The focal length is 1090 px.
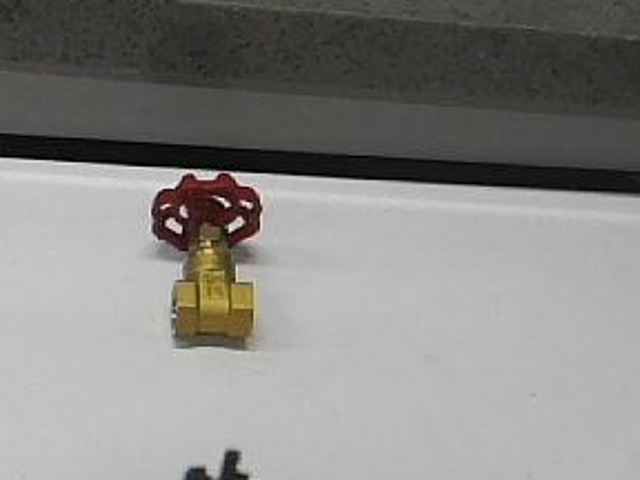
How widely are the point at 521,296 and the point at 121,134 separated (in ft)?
0.720

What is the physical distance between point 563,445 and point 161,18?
266mm

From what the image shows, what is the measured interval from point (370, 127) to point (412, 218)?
0.053 m

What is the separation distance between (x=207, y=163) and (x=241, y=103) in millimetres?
42

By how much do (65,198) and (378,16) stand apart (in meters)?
0.177

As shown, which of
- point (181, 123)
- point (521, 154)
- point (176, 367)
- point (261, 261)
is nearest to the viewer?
point (176, 367)

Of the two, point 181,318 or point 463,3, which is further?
point 463,3

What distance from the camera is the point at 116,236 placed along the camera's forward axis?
0.524 m

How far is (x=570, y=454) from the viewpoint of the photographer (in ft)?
1.522

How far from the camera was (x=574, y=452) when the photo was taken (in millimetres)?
466

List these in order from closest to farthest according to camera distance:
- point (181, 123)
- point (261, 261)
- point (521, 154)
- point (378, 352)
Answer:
point (378, 352) → point (261, 261) → point (181, 123) → point (521, 154)

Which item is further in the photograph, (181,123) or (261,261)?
(181,123)

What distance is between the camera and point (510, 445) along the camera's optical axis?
46.1 centimetres

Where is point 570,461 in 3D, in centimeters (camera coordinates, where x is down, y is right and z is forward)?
(9.2, 10.3, 46.0)

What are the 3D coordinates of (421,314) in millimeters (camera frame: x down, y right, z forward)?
(35, 47, 518)

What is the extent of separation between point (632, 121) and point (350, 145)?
0.149m

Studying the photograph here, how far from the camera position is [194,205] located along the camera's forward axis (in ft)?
1.634

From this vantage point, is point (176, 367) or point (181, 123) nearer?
point (176, 367)

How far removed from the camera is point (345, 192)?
58.6cm

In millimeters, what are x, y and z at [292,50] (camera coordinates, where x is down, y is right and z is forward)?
(-92, -14, 540)

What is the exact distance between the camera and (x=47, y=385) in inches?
17.35

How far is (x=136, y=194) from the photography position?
0.553 m

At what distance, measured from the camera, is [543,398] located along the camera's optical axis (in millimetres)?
488
